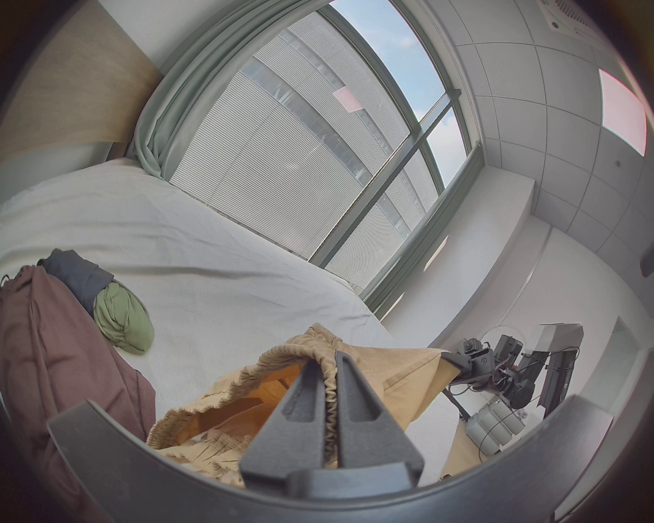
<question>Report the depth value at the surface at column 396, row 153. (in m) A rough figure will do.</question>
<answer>I'd say 1.4 meters.</answer>
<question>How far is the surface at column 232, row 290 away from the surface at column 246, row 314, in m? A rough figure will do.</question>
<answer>Around 0.1 meters.</answer>
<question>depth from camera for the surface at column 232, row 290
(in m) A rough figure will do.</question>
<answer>0.5 meters.</answer>
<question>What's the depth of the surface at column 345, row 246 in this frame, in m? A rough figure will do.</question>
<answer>The surface at column 345, row 246 sits about 1.6 meters away.</answer>
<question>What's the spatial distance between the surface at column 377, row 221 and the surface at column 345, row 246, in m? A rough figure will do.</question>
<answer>It's about 0.4 meters.</answer>
